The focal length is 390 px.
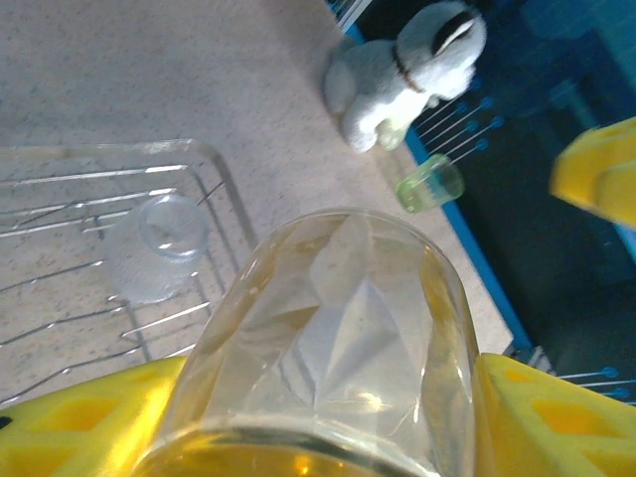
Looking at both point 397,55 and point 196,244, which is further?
point 397,55

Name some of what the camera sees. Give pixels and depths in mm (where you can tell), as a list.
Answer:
- yellow-green cup (429, 183): 577 mm
- clear cup (328, 339)
- grey-white plush animal (402, 65): 509 mm

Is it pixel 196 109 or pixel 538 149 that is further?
pixel 538 149

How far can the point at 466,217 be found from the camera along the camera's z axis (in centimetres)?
72.2

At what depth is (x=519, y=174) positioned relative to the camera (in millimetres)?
638

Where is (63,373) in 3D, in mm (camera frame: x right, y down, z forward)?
(-192, 102, 289)

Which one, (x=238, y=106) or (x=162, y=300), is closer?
(x=162, y=300)

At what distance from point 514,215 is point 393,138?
0.819ft

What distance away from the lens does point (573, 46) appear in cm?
54.0

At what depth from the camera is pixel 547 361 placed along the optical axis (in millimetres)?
690

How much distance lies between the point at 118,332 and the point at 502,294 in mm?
641

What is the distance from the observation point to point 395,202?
1.995ft

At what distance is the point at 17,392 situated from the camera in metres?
0.27

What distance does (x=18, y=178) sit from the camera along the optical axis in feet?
1.05

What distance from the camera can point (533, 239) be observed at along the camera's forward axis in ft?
2.14

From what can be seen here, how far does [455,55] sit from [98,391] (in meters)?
0.52

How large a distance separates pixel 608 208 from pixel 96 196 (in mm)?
374

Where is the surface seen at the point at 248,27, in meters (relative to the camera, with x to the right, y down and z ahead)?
(-0.101, -0.307, 0.560)
